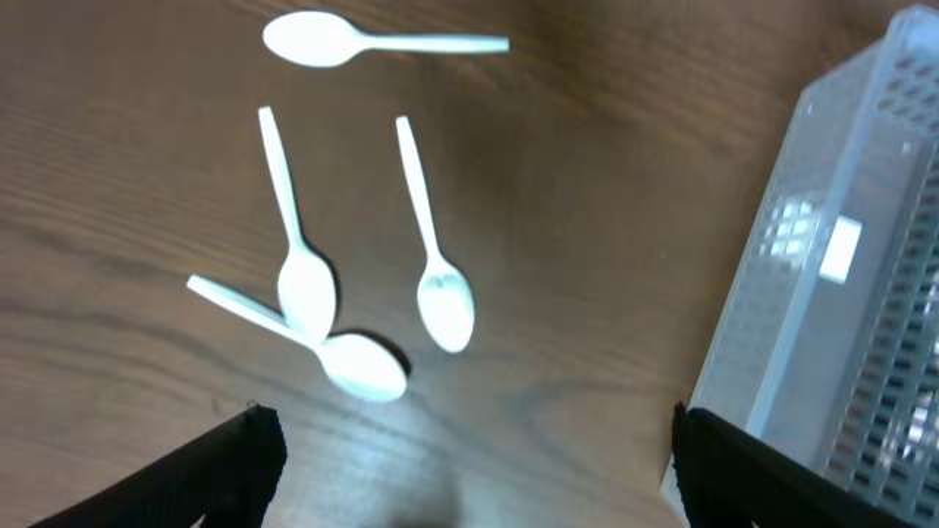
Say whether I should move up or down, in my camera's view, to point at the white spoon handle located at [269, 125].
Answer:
Up
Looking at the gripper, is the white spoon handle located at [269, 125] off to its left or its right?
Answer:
Left
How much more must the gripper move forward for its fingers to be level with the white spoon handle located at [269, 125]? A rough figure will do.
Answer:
Roughly 0.27 m
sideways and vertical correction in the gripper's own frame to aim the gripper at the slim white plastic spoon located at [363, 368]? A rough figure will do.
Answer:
Left by 0.08 m, down by 0.14 m
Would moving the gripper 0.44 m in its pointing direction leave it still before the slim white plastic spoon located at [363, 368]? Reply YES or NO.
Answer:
NO
